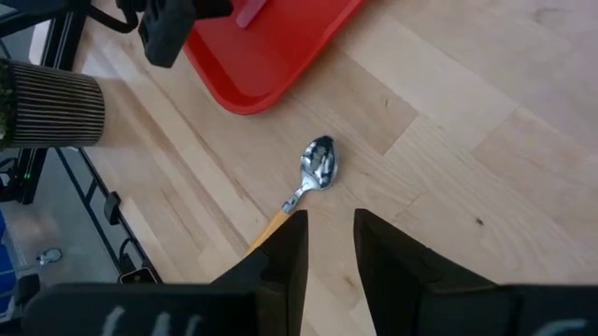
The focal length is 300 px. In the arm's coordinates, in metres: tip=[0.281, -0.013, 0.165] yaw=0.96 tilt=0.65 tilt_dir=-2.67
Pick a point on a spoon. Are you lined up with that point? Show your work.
Spoon: at (313, 175)
Where the gripper would land, going straight down: (429, 180)
Offset right in the picture ≈ -0.103 m
Offset up in the picture ≈ 0.000 m
Picture right, in the arm's axes = (cos(yaw), sin(yaw)) = (cos(0.96), sin(0.96)) = (0.574, 0.819)
Picture up, in the arm's axes = (-sin(yaw), cos(yaw)) = (-0.819, 0.574)
Move = offset right · picture right + offset up · picture up = -0.103 · (0.574, 0.819) + 0.000 · (-0.819, 0.574) = (-0.059, -0.084) m
Target = tip + move = (0.281, -0.013) + (-0.059, -0.084) = (0.222, -0.097) m
Length of the move = √((-0.059)² + (-0.084)²) = 0.103 m
Lined up (within 0.02 m)? 0.103 ≥ 0.02, so no
